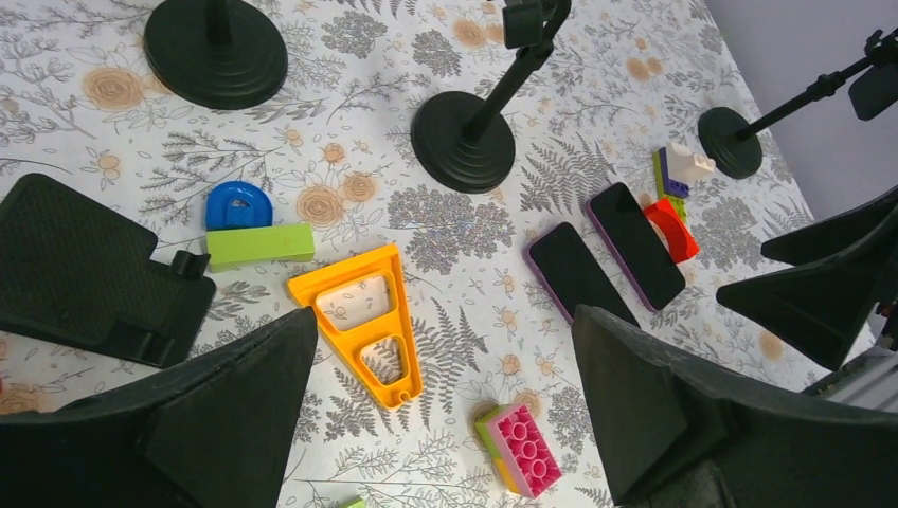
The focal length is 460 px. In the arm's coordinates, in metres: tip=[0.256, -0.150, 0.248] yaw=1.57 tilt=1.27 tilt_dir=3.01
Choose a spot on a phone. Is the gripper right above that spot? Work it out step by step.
Phone: at (562, 264)
Spot straight below the gripper: (330, 384)
Error right in the picture: about 0.218 m
Error up in the picture: about 0.127 m
Picture right, in the arm's axes = (cos(yaw), sin(yaw)) = (cos(1.57), sin(1.57)) = (0.001, 1.000)
Picture up, in the arm's axes = (-sin(yaw), cos(yaw)) = (-1.000, 0.001)
Move = error right * picture right + error up * picture up = 0.218 * (0.001, 1.000) + 0.127 * (-1.000, 0.001) = (-0.127, 0.218) m
Goal = tip + move = (0.256, -0.150) + (-0.127, 0.218) = (0.129, 0.068) m
Distance to move = sqrt((-0.127)^2 + 0.218^2) = 0.252 m
Lined up (within 0.02 m)? 0.252 >= 0.02, so no
